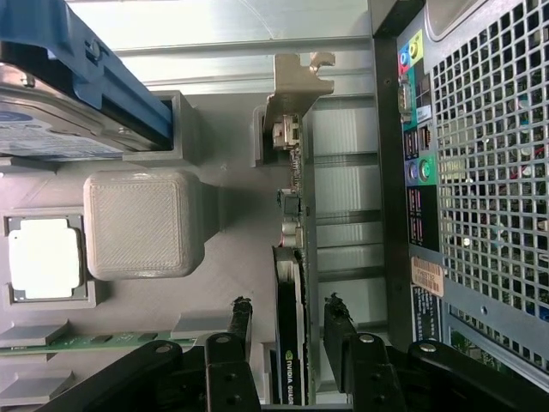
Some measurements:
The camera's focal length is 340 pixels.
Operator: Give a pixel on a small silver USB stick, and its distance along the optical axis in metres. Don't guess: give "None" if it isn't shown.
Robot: None
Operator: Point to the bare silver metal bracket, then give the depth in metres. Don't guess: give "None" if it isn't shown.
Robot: (295, 87), 0.106 m
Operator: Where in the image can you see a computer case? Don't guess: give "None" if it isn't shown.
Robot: (489, 171)
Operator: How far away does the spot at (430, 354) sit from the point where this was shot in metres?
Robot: 0.094 m
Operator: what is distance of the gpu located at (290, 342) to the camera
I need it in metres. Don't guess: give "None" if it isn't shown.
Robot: 0.154 m
